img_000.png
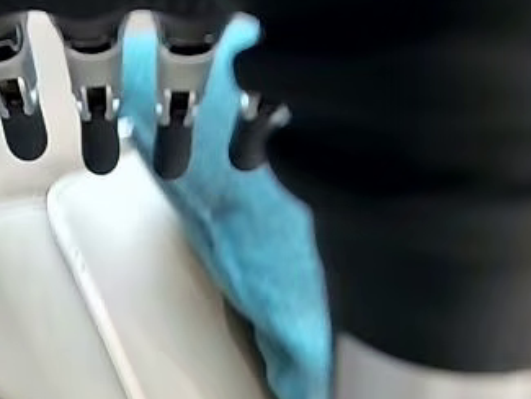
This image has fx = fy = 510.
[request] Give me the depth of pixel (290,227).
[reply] approx. 9 inches
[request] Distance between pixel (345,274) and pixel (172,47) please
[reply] approx. 3 inches
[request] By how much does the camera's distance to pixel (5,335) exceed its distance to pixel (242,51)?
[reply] approx. 12 inches
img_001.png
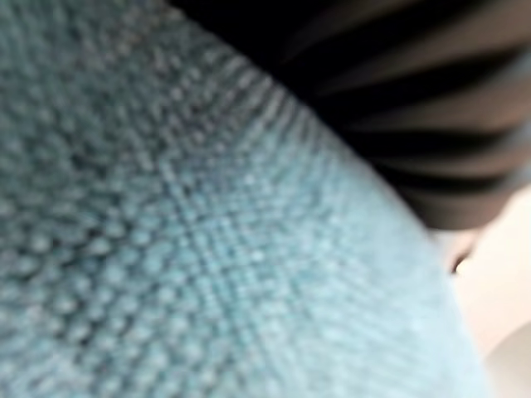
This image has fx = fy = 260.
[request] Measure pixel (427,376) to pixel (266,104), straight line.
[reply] approx. 4 inches
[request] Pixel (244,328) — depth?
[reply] approx. 3 inches
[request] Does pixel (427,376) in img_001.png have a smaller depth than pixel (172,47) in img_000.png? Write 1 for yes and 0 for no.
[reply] 1
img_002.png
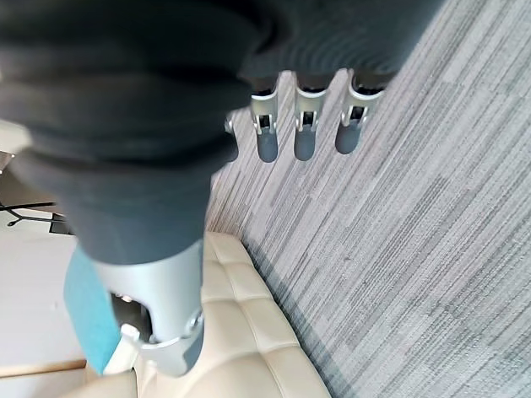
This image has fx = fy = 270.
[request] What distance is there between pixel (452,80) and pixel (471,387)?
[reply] approx. 26 inches
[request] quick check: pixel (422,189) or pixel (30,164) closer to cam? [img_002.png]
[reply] pixel (30,164)
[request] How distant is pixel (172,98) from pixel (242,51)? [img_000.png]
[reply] approx. 3 inches
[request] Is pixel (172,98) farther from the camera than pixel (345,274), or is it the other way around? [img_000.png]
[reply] pixel (172,98)
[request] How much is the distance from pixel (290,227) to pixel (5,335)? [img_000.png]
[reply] approx. 11 inches
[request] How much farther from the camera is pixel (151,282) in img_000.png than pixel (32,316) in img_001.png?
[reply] 10 inches
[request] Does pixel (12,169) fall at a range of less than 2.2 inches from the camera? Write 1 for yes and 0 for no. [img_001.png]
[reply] 1
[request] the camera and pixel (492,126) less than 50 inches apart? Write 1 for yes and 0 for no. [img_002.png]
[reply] 1
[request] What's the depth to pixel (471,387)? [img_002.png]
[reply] approx. 20 inches
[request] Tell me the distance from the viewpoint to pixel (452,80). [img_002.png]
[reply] approx. 26 inches
